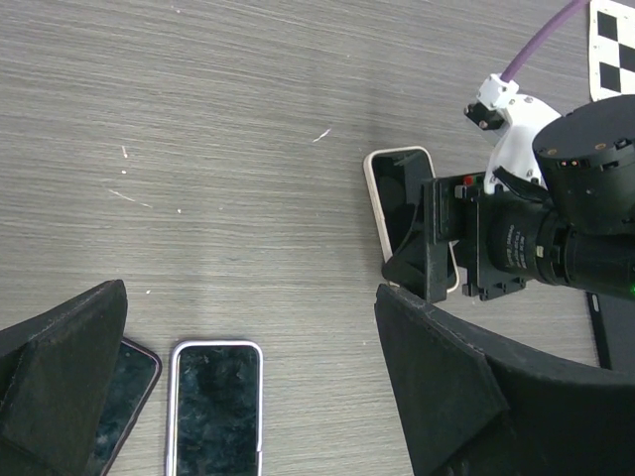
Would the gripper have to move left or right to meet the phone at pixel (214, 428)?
left
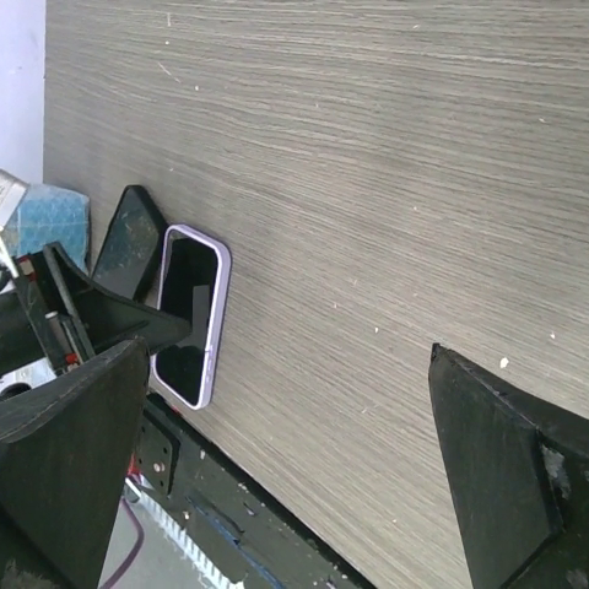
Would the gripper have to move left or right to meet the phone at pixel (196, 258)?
left
